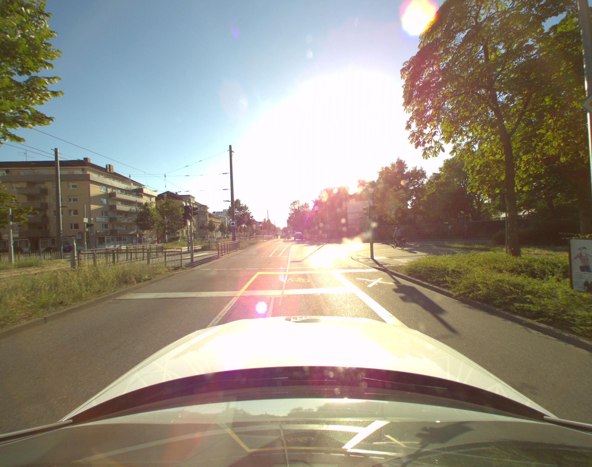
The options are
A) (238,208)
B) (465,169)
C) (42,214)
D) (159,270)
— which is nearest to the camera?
(465,169)

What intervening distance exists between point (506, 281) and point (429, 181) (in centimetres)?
7068

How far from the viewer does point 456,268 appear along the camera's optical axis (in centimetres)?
608

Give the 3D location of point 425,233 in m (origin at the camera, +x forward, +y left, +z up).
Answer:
(32.86, -18.60, -0.22)

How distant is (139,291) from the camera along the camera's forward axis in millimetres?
6071

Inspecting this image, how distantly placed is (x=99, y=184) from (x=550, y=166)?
67.5 meters

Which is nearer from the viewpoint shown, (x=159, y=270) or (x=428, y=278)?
(x=428, y=278)

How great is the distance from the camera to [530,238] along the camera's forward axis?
1594 centimetres

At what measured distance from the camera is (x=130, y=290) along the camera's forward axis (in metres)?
6.13

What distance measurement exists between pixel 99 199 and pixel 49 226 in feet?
32.3

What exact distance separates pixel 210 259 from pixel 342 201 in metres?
59.1

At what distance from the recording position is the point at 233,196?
68.4 ft

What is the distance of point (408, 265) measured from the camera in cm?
761

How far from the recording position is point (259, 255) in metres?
16.0

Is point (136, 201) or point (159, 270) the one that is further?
point (136, 201)

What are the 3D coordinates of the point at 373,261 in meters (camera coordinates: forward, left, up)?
(11.32, -3.75, -1.50)

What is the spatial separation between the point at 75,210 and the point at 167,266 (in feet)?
177

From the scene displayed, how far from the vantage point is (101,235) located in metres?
47.6

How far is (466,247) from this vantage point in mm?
17399

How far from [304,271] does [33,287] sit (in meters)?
7.93

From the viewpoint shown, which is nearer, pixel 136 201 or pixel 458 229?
pixel 458 229

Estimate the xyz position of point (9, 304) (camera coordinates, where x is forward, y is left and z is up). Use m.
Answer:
(4.81, 6.30, -1.54)

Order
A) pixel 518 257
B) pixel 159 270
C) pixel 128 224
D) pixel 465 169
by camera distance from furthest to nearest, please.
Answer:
pixel 128 224, pixel 159 270, pixel 465 169, pixel 518 257
